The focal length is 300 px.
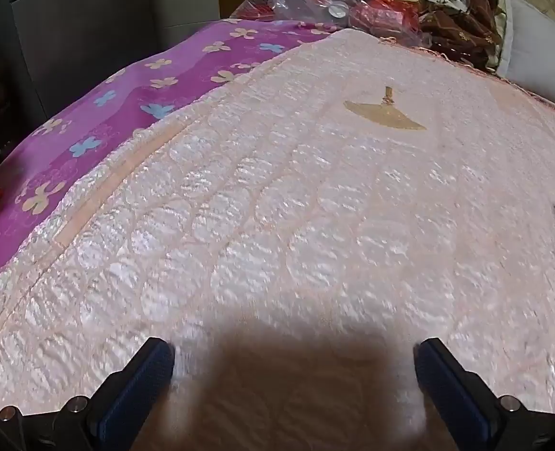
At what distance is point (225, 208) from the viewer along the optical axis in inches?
6.39

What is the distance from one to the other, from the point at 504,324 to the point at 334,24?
2.287ft

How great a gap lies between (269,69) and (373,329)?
285 millimetres

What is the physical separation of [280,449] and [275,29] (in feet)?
1.787

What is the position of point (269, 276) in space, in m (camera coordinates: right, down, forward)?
(-0.004, 0.023, 0.134)

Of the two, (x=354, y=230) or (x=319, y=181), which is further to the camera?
(x=319, y=181)

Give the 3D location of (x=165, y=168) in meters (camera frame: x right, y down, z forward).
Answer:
(-0.075, -0.039, 0.186)

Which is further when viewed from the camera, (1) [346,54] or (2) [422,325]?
(1) [346,54]

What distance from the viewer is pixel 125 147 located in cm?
19.5

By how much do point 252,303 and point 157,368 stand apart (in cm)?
5.0

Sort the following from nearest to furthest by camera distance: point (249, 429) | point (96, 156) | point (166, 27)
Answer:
point (249, 429), point (96, 156), point (166, 27)

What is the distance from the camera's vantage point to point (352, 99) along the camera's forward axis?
0.823 feet

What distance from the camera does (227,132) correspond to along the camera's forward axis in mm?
212

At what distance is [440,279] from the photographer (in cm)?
12.9

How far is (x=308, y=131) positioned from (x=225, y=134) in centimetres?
6.2

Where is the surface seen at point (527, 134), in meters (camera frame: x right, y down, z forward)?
(0.290, -0.118, 0.241)

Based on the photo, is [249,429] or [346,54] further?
[346,54]

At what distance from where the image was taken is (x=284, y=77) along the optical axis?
0.278m

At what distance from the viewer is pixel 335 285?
129mm

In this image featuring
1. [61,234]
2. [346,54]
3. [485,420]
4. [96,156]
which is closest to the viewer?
[485,420]

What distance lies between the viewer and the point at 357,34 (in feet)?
1.355

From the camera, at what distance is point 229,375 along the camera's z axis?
4.11 inches

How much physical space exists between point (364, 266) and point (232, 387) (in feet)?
0.269
